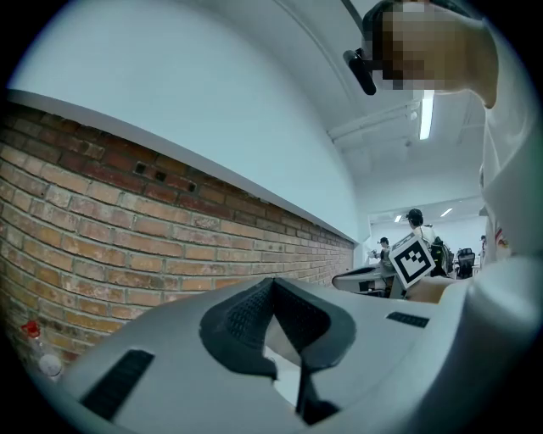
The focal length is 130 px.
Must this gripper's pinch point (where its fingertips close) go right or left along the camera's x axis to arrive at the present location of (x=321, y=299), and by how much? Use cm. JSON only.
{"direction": "right", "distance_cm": 2.4}

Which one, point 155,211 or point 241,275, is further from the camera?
point 241,275

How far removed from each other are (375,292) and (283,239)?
2.001 feet

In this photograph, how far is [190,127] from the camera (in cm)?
30.9

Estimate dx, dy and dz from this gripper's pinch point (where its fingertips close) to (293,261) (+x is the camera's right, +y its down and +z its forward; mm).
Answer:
(137, 250, 715)

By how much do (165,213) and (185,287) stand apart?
0.871 feet

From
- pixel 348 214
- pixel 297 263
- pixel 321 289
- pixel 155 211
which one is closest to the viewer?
pixel 321 289

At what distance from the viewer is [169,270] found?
0.339 m

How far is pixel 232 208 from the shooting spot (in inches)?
21.75

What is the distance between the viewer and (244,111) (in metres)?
0.479

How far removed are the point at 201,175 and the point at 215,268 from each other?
0.370m

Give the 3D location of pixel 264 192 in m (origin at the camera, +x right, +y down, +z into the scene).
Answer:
(-0.031, -0.104, 0.559)

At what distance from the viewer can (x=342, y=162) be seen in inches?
76.35

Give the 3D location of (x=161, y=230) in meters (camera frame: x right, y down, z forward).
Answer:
(-0.356, 0.048, 0.342)

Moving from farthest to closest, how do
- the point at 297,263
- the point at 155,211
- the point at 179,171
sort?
the point at 297,263 > the point at 179,171 > the point at 155,211

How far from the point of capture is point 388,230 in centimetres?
331.7

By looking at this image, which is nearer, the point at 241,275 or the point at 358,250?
the point at 241,275

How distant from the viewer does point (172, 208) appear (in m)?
0.376

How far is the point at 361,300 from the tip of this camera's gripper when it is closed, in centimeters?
6.8

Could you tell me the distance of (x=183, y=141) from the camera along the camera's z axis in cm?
29.4

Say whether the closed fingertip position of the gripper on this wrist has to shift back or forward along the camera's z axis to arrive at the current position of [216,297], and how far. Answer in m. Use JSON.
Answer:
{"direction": "back", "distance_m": 0.037}

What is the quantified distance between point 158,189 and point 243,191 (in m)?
0.360

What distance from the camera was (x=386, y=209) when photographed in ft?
7.459

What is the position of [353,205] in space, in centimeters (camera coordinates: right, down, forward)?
(151.5, -20.0, 213.7)

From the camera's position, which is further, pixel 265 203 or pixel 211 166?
pixel 265 203

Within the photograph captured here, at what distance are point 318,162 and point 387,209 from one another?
98.27 inches

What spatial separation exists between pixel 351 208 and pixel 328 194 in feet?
3.915
